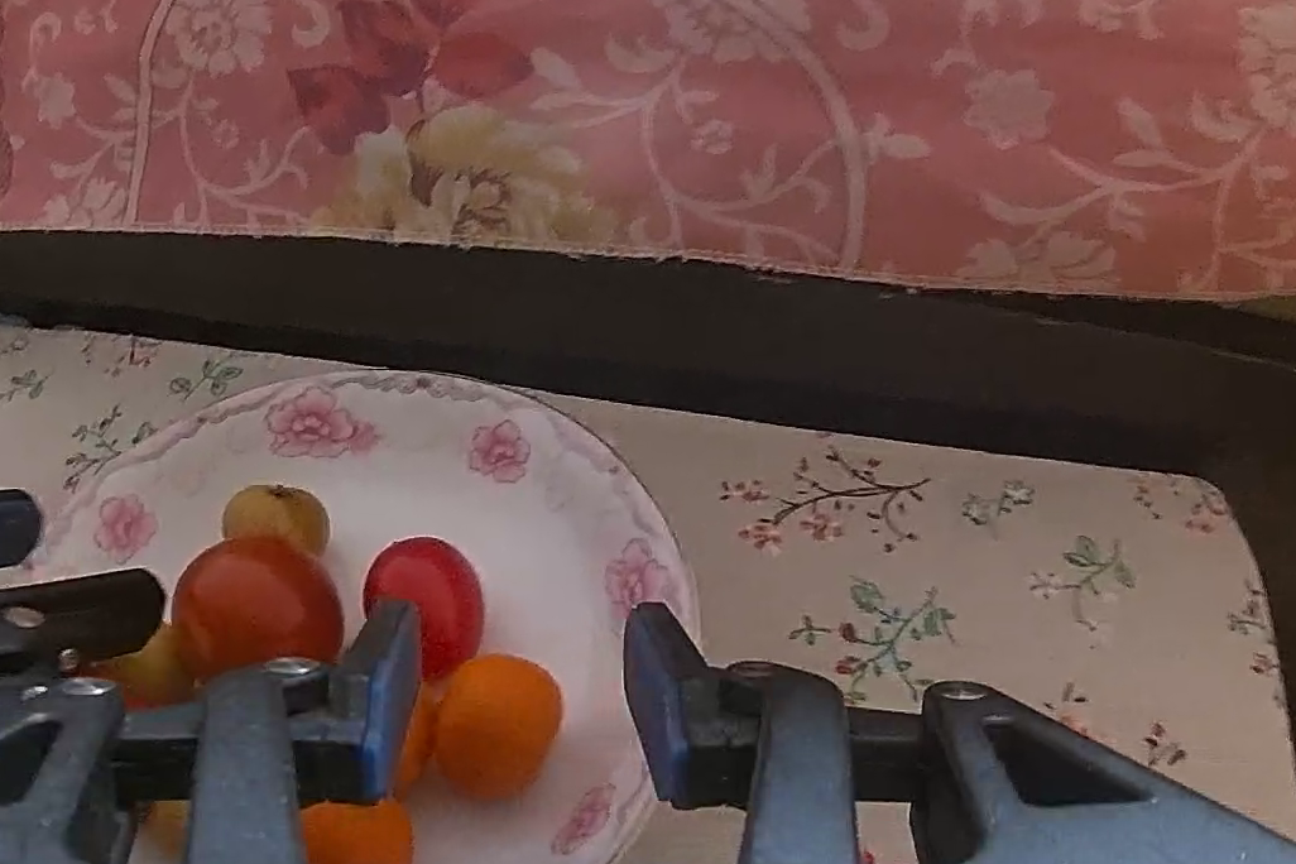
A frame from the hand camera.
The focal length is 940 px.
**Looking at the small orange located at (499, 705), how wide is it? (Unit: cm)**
2.5 cm

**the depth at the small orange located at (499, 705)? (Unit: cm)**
18.8 cm

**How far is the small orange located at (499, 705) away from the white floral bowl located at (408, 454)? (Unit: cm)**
9.8 cm

